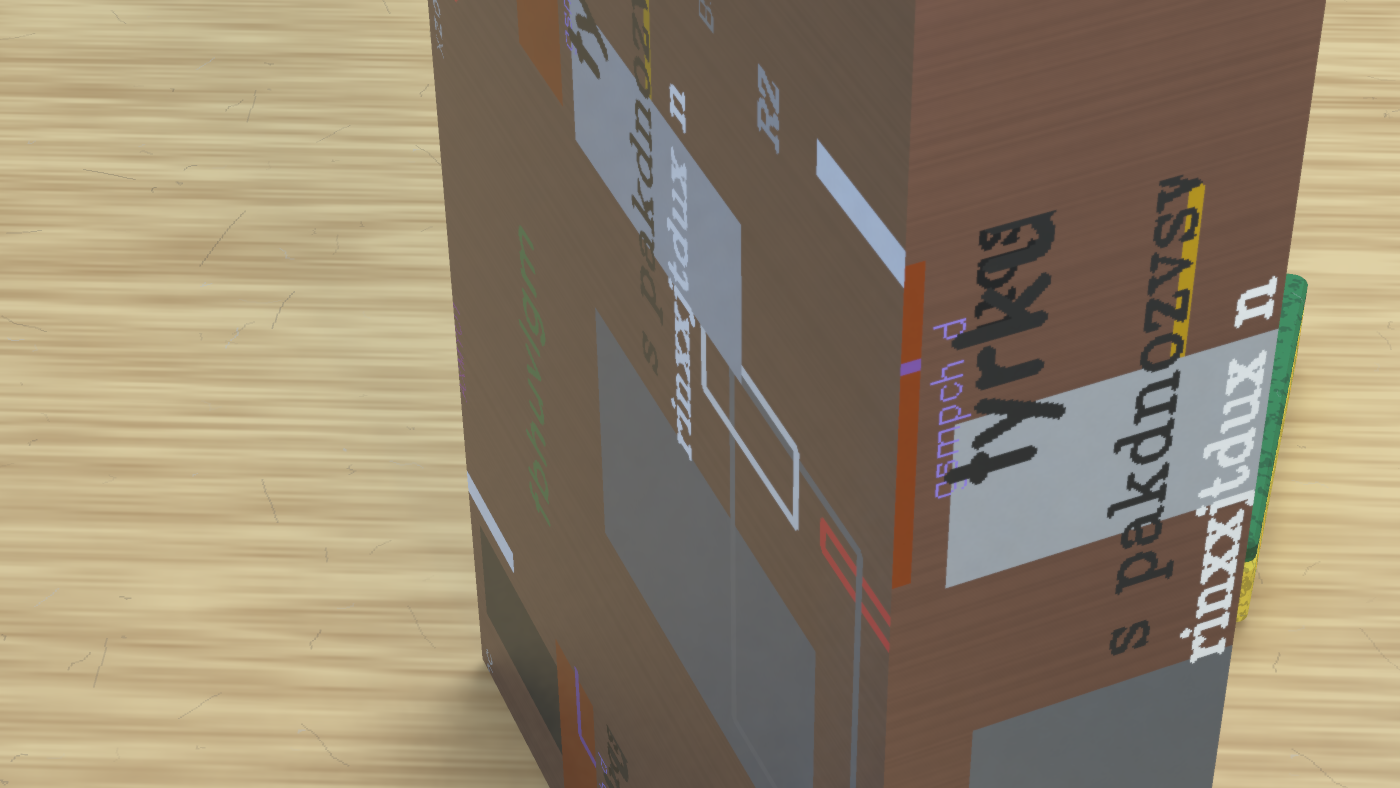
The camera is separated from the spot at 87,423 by 28.4 in.
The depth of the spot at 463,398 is 24.0 in.
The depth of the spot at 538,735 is 24.7 in.
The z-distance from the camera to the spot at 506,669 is 25.2 in.
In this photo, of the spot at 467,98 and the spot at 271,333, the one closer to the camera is the spot at 467,98.
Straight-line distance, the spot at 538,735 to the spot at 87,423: 6.3 in.
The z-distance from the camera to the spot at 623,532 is 20.5 in.
